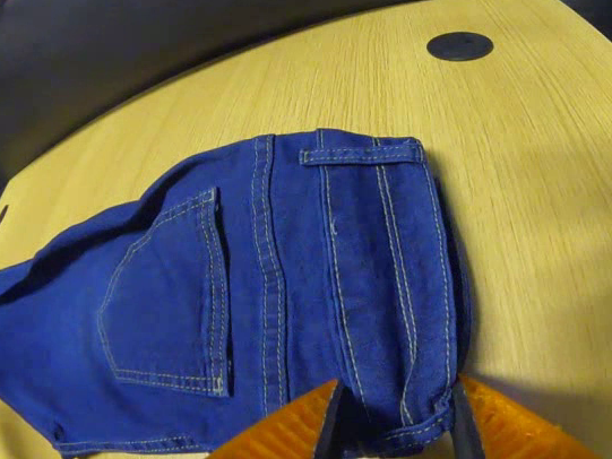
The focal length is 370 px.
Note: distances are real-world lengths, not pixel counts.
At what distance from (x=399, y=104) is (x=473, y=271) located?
0.501 feet

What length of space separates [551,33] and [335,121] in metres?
0.23

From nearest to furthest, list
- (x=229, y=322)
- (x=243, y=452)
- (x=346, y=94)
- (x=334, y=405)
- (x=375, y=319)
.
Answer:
(x=243, y=452) → (x=334, y=405) → (x=375, y=319) → (x=229, y=322) → (x=346, y=94)

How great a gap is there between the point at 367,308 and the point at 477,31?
1.007ft

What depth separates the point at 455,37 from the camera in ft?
0.89

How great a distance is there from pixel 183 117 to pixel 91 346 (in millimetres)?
271

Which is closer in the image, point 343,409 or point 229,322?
point 343,409

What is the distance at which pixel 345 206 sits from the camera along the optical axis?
0.17 metres

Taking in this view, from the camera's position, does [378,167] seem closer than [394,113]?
Yes

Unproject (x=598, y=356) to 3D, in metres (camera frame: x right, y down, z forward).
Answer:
(0.122, 0.063, 0.111)

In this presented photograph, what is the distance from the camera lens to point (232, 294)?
177 mm

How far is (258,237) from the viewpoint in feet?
0.60

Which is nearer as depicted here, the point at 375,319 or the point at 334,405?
the point at 334,405

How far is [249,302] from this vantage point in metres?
0.17

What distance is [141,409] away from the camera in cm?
16.9

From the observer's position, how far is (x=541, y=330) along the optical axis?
5.12 inches

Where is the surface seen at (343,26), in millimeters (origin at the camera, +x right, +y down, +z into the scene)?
(27, -260, 354)

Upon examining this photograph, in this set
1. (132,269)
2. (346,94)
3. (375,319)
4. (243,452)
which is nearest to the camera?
(243,452)

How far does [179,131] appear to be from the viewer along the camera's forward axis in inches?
13.74

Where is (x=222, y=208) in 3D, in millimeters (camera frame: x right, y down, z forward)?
(-48, -14, 206)

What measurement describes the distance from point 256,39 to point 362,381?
1.451ft

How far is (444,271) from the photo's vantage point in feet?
0.49
